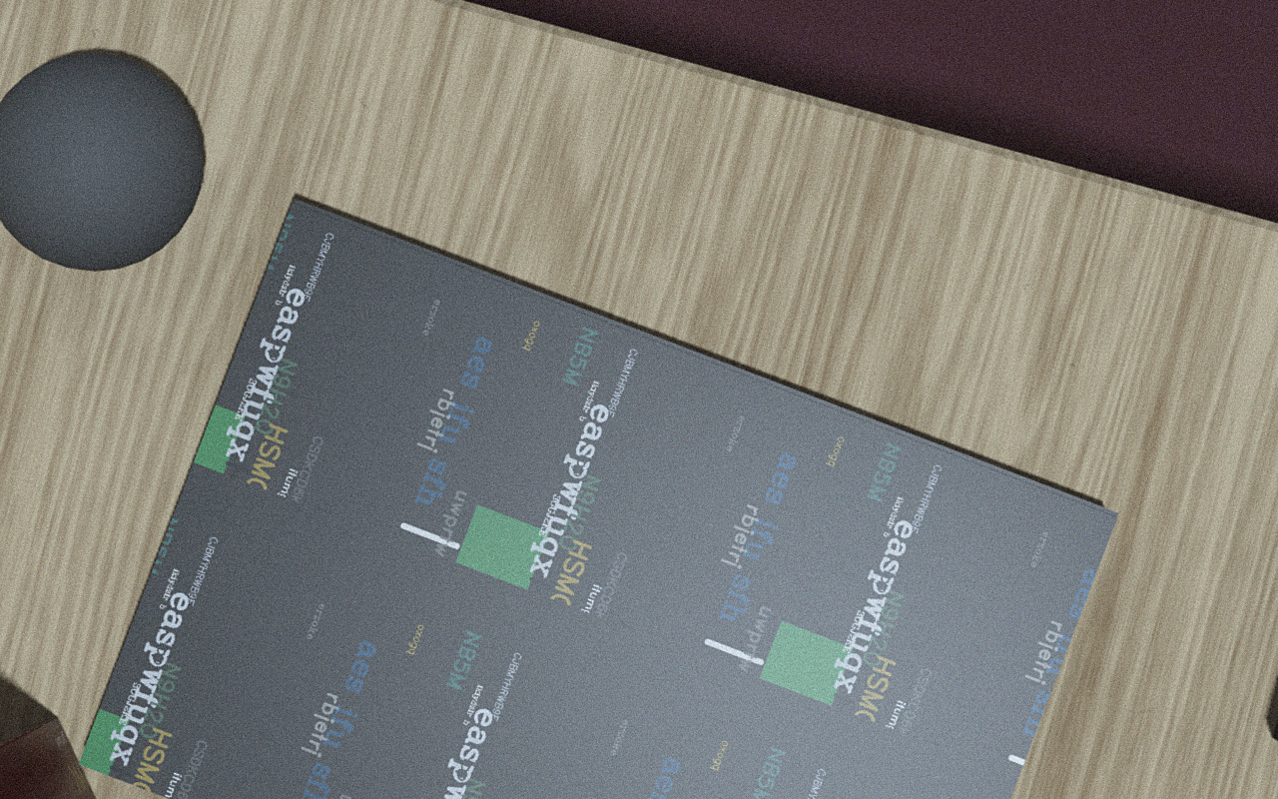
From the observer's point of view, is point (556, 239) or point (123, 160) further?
point (556, 239)

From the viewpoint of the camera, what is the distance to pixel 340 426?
22.03 inches

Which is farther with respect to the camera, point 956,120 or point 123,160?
point 956,120

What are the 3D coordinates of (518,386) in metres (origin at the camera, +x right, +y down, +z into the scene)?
(-0.024, -0.003, 0.560)

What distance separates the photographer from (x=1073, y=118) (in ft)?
4.894

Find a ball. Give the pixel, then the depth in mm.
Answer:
[96, 162], 534 mm

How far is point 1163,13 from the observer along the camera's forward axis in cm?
149.2

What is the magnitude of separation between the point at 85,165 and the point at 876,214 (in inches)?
6.28

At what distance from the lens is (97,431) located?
0.576 m

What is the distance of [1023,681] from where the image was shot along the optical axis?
0.560 metres

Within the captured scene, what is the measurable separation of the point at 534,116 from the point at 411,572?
0.097m

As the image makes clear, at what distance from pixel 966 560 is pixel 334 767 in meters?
0.132

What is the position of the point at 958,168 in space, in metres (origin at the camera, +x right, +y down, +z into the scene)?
(0.065, -0.047, 0.576)

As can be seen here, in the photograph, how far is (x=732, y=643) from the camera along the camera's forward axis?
560 mm

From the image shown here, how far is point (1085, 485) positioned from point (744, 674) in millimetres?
81

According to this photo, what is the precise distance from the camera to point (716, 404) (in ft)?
1.836

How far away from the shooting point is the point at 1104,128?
1.492m
